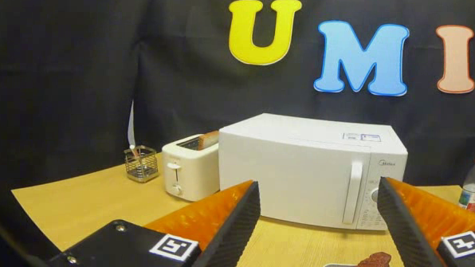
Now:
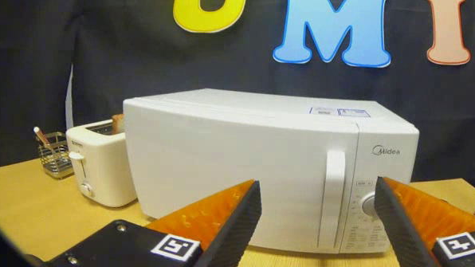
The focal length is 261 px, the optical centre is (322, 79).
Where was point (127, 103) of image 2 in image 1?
[221, 131]
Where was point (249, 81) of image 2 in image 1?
[295, 105]
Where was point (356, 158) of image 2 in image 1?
[369, 168]
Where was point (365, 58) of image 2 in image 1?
[386, 89]
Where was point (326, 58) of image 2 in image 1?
[355, 89]
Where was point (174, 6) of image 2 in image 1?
[229, 41]
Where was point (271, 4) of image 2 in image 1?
[311, 43]
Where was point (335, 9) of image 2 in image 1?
[363, 48]
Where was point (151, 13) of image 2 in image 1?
[208, 44]
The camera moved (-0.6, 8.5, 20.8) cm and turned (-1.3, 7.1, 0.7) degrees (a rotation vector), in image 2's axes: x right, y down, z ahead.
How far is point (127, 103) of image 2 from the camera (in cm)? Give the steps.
Same point in image 1: (221, 131)
Lens distortion: too large to triangulate
Depth by eye ≈ 29.4 cm
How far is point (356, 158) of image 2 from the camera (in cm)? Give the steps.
Same point in image 1: (369, 168)
Lens distortion: too large to triangulate
Depth by eye ≈ 28.2 cm
